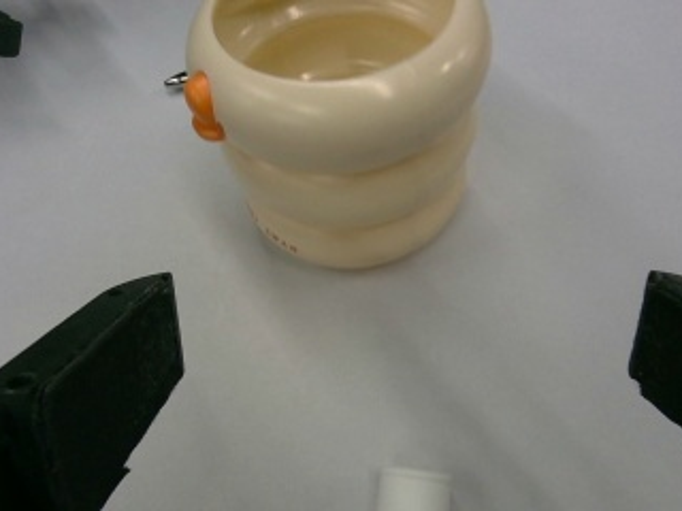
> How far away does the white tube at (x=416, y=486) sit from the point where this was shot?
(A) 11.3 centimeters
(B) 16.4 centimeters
(B) 16.4 centimeters
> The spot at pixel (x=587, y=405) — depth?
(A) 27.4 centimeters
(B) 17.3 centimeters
(B) 17.3 centimeters
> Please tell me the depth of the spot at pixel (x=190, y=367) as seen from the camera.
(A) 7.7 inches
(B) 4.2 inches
(A) 7.7 inches
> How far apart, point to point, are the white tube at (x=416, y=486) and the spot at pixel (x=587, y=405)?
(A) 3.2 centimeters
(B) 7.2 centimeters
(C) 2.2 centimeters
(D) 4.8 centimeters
(B) 7.2 centimeters
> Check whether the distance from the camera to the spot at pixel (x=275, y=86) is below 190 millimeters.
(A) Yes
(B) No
(A) Yes
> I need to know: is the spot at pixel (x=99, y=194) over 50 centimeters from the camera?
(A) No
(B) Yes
(A) No
